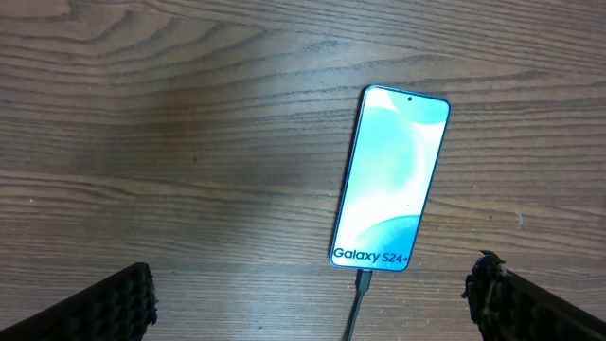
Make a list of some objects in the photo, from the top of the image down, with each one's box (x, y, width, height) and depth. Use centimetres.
1. blue smartphone: [330, 85, 121, 186]; 25.2 cm
2. black charging cable: [345, 270, 27, 71]; 28.5 cm

